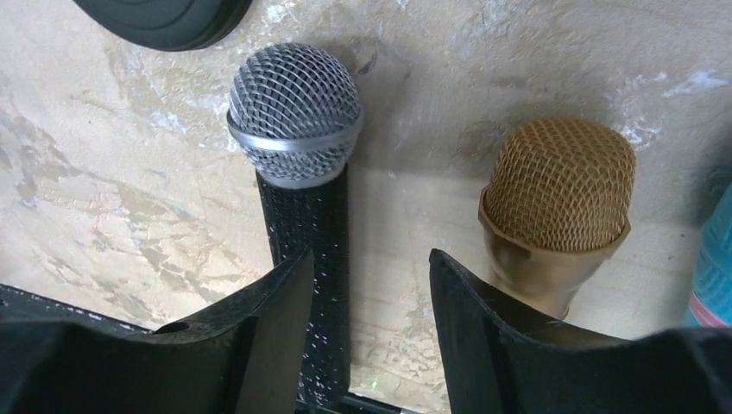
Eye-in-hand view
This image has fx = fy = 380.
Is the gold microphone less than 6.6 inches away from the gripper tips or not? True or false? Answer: True.
